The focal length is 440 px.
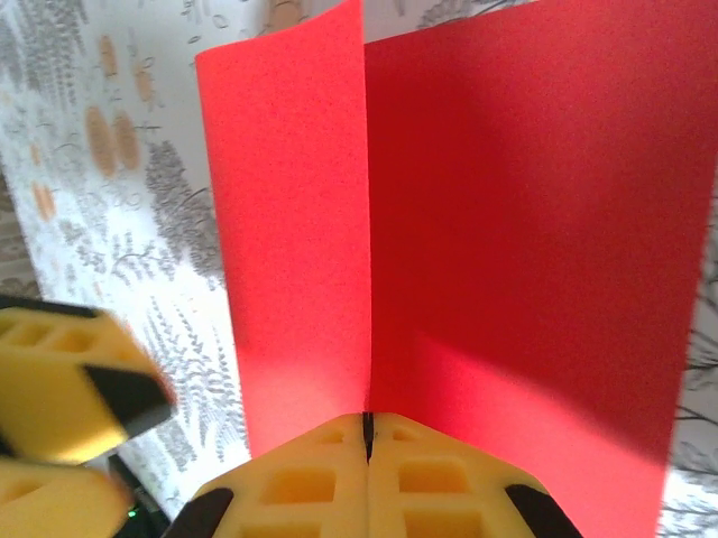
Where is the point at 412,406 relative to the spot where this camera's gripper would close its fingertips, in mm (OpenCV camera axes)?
(13, 3, 31)

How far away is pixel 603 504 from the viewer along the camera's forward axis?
0.305 feet

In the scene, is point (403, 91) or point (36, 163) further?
point (36, 163)

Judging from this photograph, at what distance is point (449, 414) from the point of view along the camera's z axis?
0.12 meters

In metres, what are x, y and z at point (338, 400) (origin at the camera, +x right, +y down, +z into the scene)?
(-0.008, 0.043, 0.141)

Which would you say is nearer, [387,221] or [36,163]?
[387,221]

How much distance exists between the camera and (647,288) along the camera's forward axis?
76 millimetres

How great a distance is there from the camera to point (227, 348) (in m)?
0.20

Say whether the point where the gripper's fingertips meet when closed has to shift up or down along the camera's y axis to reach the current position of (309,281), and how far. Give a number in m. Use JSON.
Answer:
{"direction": "up", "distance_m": 0.032}

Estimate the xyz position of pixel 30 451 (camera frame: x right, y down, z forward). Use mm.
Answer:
(-98, 54, 127)

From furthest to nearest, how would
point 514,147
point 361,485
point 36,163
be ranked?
1. point 36,163
2. point 514,147
3. point 361,485

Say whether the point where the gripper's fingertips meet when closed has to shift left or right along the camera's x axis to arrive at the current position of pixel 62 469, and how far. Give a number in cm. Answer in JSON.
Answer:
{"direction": "left", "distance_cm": 6.4}

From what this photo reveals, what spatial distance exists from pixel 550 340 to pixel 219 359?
16.7 cm

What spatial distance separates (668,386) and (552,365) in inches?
0.81

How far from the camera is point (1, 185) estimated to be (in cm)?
54.4

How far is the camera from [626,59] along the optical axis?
0.07 m

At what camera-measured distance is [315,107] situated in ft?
0.38

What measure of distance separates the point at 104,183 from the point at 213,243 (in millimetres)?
128

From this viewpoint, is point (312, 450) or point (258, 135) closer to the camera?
point (312, 450)

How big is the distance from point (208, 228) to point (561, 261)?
0.14 m

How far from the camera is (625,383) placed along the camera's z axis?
83 millimetres

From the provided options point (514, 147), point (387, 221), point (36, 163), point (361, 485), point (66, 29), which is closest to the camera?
point (361, 485)

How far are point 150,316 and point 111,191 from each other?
0.08 metres

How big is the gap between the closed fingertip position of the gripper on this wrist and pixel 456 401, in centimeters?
3.0

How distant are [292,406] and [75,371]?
6.8cm

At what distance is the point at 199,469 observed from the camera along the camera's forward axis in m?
0.29

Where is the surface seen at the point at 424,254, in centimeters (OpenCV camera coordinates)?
(1.5, -0.3, 10.7)
